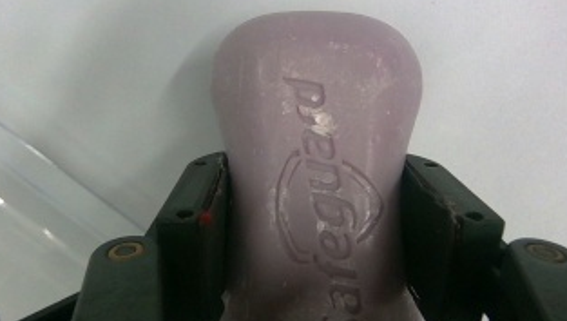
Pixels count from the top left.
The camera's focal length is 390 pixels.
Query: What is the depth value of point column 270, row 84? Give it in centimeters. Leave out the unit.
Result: 8.5
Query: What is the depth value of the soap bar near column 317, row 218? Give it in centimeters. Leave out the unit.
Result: 8.2
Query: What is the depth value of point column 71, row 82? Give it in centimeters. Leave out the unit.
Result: 12.7
